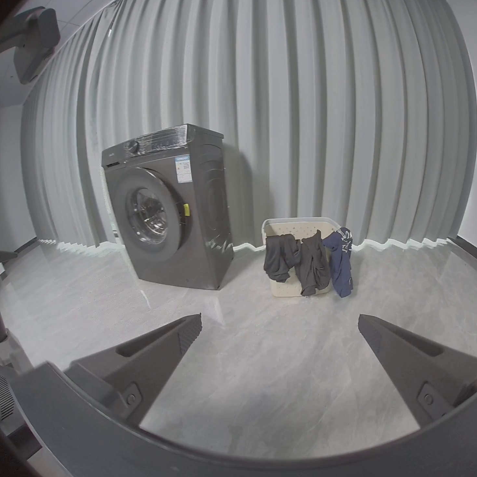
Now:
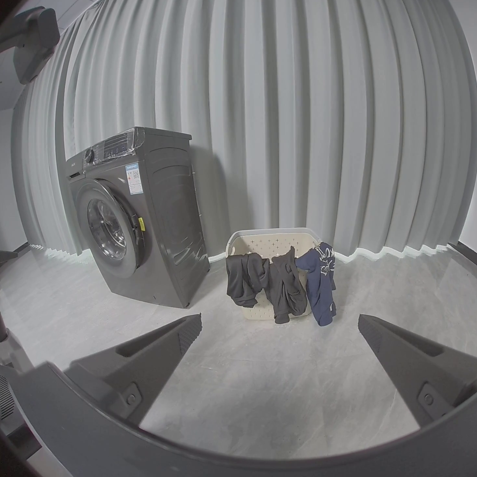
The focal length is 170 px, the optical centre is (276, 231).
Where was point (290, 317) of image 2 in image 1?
[315, 291]
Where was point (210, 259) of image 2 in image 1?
[235, 248]
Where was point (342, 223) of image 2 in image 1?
[353, 216]
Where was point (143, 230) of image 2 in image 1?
[187, 215]
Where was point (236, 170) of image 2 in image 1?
[261, 167]
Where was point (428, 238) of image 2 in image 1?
[429, 232]
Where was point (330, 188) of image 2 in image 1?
[343, 185]
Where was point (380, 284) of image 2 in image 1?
[386, 269]
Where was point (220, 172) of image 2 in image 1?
[246, 169]
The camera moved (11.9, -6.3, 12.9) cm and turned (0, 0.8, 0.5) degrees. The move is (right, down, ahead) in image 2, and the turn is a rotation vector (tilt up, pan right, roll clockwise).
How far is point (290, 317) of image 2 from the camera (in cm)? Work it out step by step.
Same point in image 1: (315, 291)
Lens distortion: too large to triangulate
Depth by eye ≈ 71.6 cm
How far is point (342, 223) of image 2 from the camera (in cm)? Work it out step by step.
Same point in image 1: (353, 216)
Lens distortion: small
With the camera's turn undone = (353, 216) rotated by (0, -0.8, -0.5) degrees = (350, 215)
Shift in x = 350 - 342 = 8 px, too small to triangulate
Depth by eye ≈ 110.4 cm
